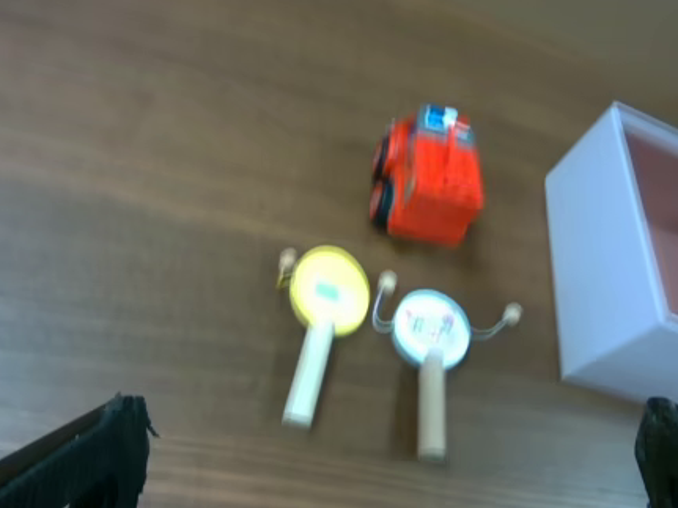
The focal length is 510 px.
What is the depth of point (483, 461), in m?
0.294
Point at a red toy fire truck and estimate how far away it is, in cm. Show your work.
Location: (428, 178)
Edges: (423, 239), (434, 106)
Size in pixels = sqrt((434 - 423)^2 + (239 - 106)^2) = 133 px
Real size ≈ 8.8 cm
Distance from the camera = focal length * real size / size in pixels = 510 * 8.8 / 133 = 33.7 cm
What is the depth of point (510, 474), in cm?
29.6
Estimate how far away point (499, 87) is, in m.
0.518
